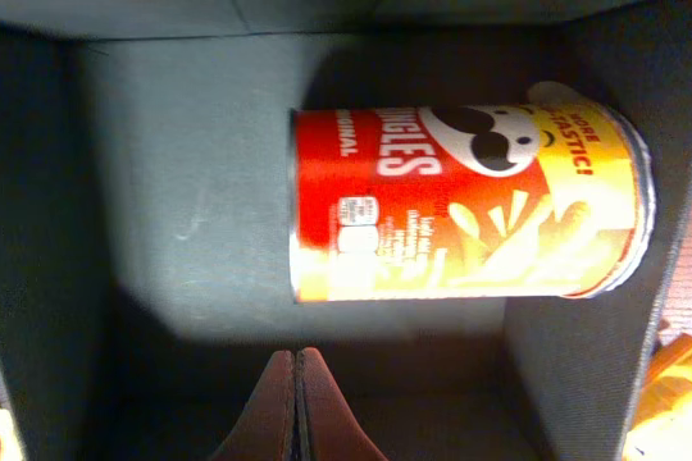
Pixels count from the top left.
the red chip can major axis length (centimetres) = 10.3
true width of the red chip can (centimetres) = 5.9
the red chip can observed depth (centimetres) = 11.7
